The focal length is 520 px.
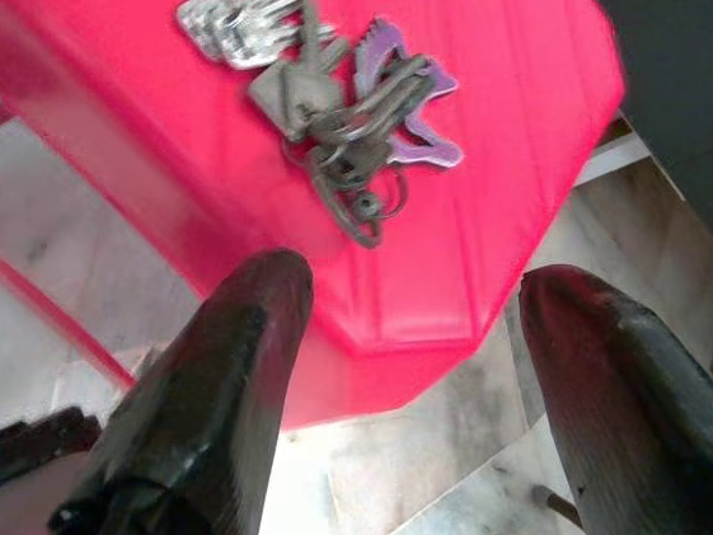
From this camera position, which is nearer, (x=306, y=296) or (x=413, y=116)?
(x=306, y=296)

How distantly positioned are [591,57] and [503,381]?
625 mm

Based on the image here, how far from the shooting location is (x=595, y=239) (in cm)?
95.9

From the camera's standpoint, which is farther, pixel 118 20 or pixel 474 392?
pixel 474 392

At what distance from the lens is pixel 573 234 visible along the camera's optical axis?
0.93m

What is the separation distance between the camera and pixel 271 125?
156 millimetres

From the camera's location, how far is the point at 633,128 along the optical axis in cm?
77.5

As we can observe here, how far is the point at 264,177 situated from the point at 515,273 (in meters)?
0.11

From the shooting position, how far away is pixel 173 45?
0.15m

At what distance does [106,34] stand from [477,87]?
0.14 meters

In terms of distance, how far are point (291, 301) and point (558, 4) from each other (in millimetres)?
251

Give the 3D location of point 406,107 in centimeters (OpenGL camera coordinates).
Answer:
(1.6, 5.4, -16.8)

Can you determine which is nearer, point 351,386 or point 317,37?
point 317,37

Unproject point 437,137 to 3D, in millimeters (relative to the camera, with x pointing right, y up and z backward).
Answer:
(30, 49, -187)

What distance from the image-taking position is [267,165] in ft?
0.51

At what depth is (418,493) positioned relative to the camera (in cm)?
69.7

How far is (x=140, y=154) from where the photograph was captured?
5.93 inches
